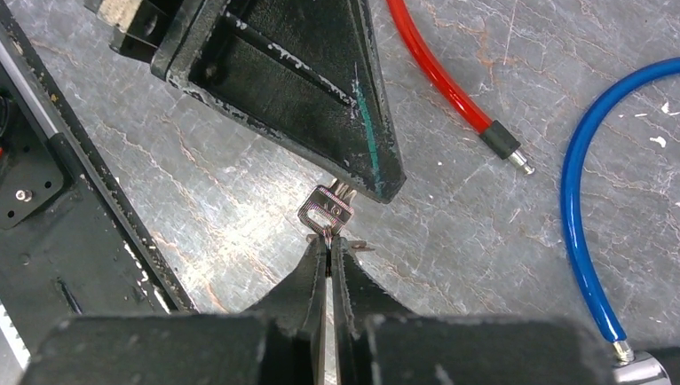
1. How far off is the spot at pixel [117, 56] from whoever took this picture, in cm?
33.7 cm.
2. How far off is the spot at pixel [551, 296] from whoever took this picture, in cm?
26.9 cm.
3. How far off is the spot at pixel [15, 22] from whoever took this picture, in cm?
35.5 cm.
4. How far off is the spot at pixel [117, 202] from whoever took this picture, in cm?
31.6 cm.
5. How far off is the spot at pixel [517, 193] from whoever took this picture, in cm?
28.2 cm.
